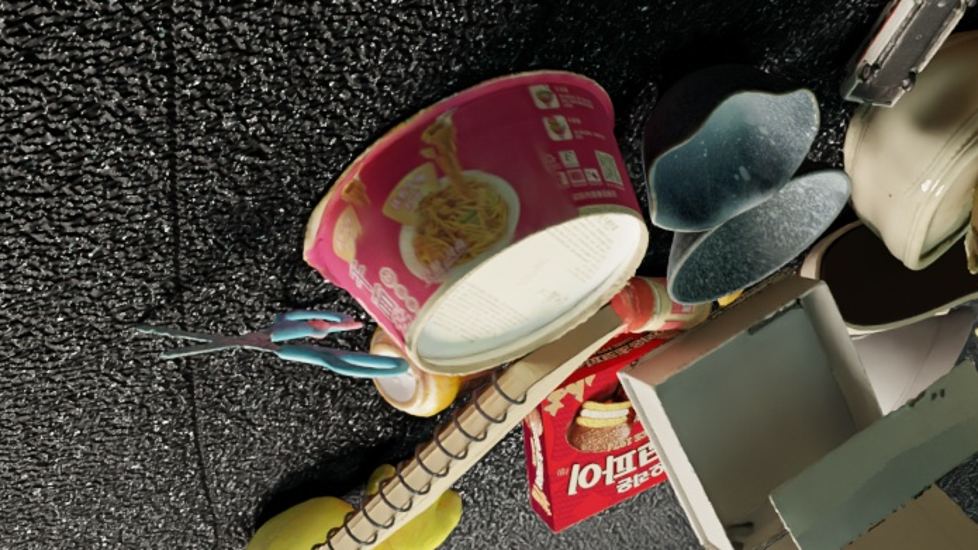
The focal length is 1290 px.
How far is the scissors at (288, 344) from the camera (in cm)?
63.8
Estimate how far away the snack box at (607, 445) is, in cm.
101.0
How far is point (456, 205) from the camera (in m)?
0.631
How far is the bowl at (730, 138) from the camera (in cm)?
71.5
